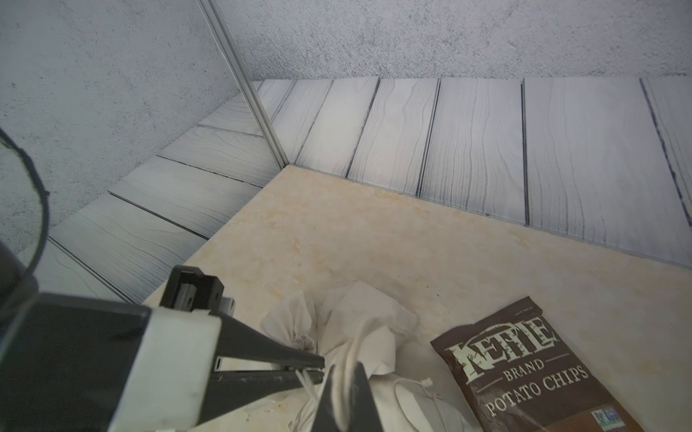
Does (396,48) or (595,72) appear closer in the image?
(595,72)

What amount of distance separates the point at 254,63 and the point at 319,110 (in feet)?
0.728

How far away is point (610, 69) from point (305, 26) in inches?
19.49

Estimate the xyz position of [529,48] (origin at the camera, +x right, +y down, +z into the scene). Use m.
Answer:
(0.257, -0.235, 0.333)

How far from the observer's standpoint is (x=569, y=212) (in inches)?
15.92

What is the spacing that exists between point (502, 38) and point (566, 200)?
0.259m

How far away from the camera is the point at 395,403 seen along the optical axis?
0.858 ft

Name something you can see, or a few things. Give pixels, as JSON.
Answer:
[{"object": "bag", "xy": [359, 321]}]

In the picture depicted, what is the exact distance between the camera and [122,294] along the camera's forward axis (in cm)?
58.4

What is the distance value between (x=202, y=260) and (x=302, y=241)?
0.272 m

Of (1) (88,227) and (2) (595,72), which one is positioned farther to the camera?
(1) (88,227)

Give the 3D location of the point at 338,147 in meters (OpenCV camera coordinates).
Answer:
(-0.010, -0.206, 0.640)

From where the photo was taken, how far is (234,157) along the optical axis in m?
0.711

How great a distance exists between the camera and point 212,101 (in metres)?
0.641

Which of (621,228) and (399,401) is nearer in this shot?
(399,401)

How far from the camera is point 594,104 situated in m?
0.325

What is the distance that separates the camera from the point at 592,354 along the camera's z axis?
31.7 centimetres

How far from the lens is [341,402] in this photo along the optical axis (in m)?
0.075
